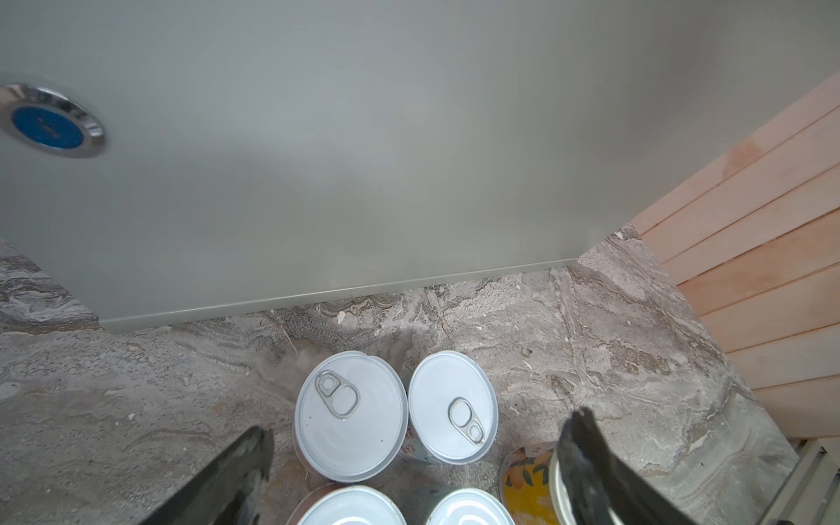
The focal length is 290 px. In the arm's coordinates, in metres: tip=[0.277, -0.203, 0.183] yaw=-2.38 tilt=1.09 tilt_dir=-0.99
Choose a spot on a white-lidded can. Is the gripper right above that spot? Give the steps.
White-lidded can: at (351, 409)
Where the gripper would land: (347, 463)
Offset right in the picture ≈ -0.001 m
Offset up in the picture ≈ 0.028 m
Picture right, in the arm's axes = (cos(yaw), sin(yaw)) = (cos(-2.38), sin(-2.38)) = (-0.724, -0.690)
Picture up, in the arm's axes = (-sin(yaw), cos(yaw)) = (0.690, -0.724)
Move = offset right × picture right + offset up × picture up = -0.001 × (-0.724, -0.690) + 0.028 × (0.690, -0.724) = (0.020, -0.020) m
Target = tip + move = (0.277, -0.203) + (0.020, -0.020) = (0.297, -0.223) m
Length of the move = √(0.020² + (-0.020)²) = 0.028 m
Lined up (within 0.02 m)? 0.028 ≥ 0.02, so no
